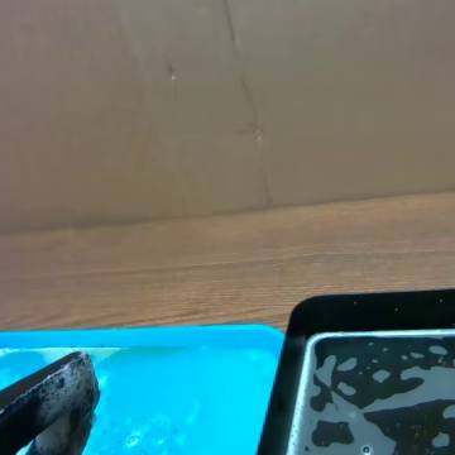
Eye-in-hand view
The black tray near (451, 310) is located 28.0 centimeters from the end effector's fingertips.
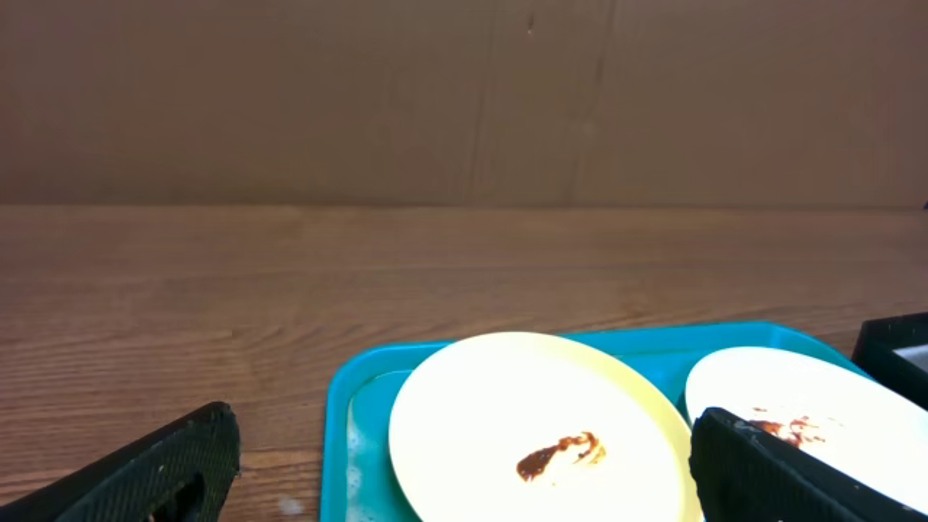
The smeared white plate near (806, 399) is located 36.9 centimeters from the end effector's fingertips.
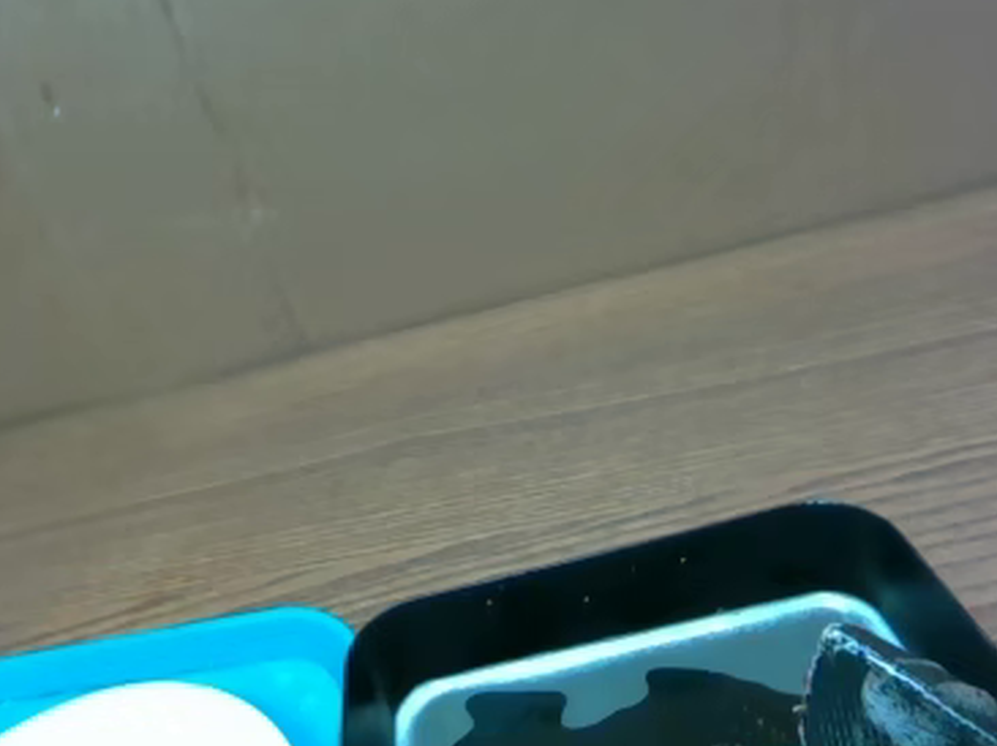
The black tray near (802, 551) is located 26.2 centimeters from the end effector's fingertips.
